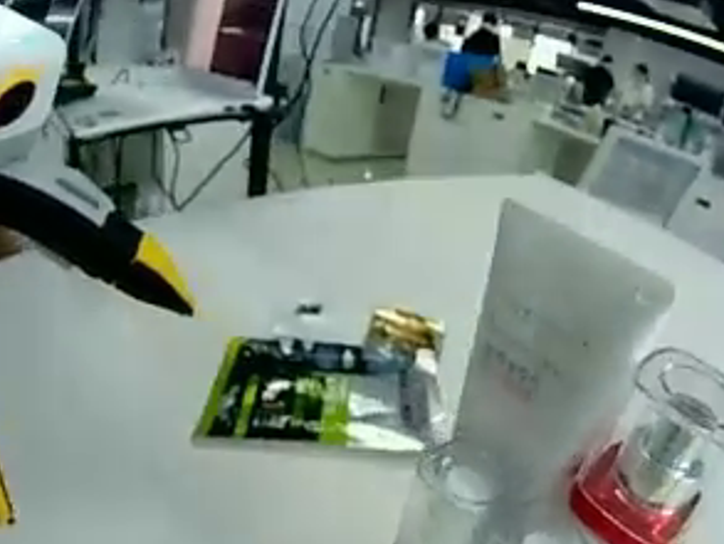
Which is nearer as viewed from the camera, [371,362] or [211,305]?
[371,362]

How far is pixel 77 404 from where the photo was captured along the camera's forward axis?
1.025 ft

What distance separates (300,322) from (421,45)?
3.341m

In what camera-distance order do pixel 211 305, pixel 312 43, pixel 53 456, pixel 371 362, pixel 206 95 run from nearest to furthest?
pixel 53 456 → pixel 371 362 → pixel 211 305 → pixel 206 95 → pixel 312 43

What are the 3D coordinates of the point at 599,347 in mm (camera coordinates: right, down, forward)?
(63, 18, 129)

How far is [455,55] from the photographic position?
3.024 m

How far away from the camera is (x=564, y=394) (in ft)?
0.452

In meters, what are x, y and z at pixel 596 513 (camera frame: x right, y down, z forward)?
(0.065, 0.065, 0.123)

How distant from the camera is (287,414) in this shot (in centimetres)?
32.6

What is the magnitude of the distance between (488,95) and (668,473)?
308.8 centimetres

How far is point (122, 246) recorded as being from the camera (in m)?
0.244

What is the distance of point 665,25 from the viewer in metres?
3.914

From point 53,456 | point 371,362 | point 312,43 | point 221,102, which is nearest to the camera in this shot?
point 53,456

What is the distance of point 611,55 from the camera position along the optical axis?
4390 millimetres

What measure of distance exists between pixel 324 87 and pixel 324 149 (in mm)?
479

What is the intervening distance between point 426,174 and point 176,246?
2774 millimetres

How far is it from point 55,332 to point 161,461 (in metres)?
0.186

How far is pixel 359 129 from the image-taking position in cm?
386.6

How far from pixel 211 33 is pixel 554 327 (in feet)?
2.717

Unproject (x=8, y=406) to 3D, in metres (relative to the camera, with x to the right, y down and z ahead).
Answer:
(-0.251, 0.077, 0.299)

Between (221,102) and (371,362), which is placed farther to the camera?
(221,102)

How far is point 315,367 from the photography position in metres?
0.375

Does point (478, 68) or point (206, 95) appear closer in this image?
point (206, 95)
